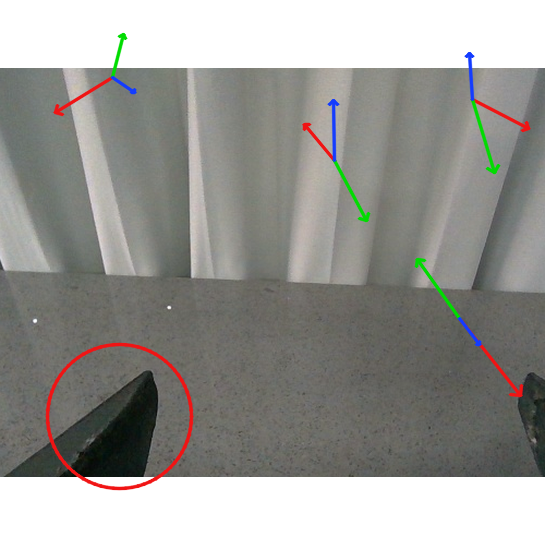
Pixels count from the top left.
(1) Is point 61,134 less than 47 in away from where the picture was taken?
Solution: yes
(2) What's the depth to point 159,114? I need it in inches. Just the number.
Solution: 23
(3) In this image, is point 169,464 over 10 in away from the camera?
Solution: yes
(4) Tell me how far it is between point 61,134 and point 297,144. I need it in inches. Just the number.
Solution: 12
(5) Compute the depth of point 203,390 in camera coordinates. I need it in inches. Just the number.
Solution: 18
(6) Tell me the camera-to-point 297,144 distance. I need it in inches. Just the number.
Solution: 23
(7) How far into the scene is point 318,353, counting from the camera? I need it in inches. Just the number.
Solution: 20
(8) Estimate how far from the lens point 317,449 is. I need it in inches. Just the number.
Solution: 16
